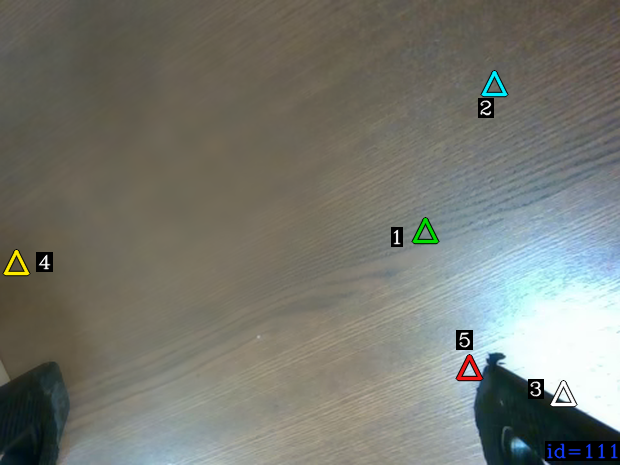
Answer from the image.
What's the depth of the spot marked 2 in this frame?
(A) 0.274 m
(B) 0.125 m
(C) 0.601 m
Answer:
A
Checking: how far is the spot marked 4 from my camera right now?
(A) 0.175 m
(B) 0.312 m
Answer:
B
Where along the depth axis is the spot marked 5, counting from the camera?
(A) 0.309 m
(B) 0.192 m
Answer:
A
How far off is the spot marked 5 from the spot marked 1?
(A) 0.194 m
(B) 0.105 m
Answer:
B
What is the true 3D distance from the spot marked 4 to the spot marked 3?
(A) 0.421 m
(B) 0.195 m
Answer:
A
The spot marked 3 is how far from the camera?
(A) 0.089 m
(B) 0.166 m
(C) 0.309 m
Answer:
C
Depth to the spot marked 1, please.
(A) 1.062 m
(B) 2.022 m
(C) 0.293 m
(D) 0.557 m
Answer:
C
